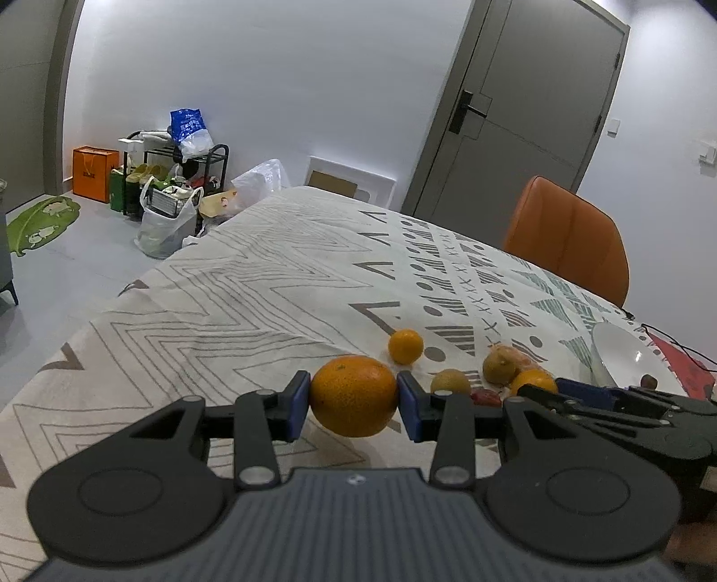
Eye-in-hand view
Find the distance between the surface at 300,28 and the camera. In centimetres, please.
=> Depth: 125.5 centimetres.
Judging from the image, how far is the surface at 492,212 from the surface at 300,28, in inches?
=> I'd say 55.6 inches.
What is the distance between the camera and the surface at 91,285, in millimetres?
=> 1122 millimetres.
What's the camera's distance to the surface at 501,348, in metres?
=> It's about 0.263 metres away.
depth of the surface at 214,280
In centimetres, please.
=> Looks like 24.8 centimetres.
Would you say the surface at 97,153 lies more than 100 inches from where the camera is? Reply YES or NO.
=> NO
